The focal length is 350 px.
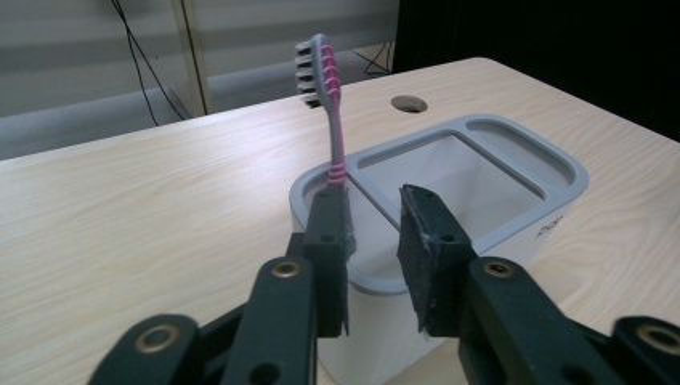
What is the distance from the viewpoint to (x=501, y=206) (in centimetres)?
20.7

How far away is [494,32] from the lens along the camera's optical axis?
1.316 meters

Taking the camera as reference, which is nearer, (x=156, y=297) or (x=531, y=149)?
(x=531, y=149)

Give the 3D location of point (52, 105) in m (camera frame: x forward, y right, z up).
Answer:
(1.146, -0.957, 0.292)

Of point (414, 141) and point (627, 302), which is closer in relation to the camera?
point (414, 141)

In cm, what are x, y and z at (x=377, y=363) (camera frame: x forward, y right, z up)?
(17.4, 1.9, -8.5)

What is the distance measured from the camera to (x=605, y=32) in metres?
0.999

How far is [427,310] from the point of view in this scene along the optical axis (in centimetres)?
7.9

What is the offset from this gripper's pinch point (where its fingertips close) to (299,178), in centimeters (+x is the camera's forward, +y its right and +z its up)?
(4.9, -2.9, 1.4)

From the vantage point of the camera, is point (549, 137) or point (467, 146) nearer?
point (467, 146)

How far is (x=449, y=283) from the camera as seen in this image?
7.7 centimetres

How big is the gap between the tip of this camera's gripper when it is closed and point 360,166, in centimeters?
7.0

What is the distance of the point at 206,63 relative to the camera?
1377 mm

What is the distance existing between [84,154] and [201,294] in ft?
0.706

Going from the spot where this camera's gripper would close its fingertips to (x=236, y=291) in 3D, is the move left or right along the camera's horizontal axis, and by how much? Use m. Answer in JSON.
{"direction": "left", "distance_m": 0.082}

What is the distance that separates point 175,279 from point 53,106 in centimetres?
128.1

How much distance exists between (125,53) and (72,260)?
1.201 m

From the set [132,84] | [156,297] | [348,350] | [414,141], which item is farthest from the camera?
[132,84]

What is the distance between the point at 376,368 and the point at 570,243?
225 millimetres

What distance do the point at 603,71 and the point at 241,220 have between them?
1.208m

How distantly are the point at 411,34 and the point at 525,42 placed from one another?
0.464 metres

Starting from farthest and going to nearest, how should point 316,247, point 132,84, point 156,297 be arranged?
point 132,84 > point 156,297 > point 316,247

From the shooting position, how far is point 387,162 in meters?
0.192

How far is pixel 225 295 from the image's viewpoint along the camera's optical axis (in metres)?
0.240

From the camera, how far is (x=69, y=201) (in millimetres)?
293

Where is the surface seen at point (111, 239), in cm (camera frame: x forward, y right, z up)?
(26.7, -17.7, -3.6)

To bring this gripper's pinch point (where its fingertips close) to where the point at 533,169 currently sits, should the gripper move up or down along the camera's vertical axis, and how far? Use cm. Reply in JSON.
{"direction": "up", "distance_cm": 2.1}
